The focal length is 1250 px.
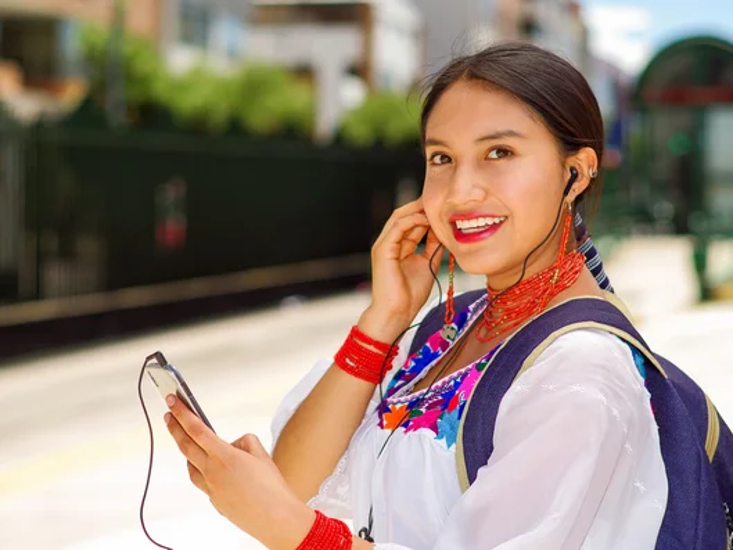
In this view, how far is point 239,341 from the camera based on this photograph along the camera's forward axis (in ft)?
41.2

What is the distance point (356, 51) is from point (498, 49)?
66.5m

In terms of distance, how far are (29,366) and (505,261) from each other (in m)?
9.48

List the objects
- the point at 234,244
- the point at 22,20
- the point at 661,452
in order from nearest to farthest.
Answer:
the point at 661,452, the point at 234,244, the point at 22,20

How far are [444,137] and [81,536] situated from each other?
3.85 m

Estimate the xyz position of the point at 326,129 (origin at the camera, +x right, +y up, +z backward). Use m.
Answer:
(-2.03, 7.35, -63.08)

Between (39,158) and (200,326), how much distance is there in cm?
283

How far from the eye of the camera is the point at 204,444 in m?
1.94

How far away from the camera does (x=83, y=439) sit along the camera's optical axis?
7.72 meters

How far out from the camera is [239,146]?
1591 cm

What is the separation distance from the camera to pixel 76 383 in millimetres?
10059

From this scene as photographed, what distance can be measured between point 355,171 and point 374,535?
17926mm

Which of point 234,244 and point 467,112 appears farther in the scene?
point 234,244

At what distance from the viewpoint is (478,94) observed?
6.84ft

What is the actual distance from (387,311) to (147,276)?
11934 millimetres

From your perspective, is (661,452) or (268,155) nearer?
(661,452)

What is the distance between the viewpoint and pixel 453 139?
2.11 m

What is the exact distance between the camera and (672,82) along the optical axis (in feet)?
75.8

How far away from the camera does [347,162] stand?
19577 millimetres

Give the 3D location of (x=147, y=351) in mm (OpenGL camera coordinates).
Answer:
(-2096, -730, -11943)

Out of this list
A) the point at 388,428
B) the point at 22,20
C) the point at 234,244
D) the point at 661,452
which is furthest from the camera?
the point at 22,20

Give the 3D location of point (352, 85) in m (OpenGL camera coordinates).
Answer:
(-0.76, 10.40, -68.43)

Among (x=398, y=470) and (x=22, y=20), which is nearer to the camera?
(x=398, y=470)
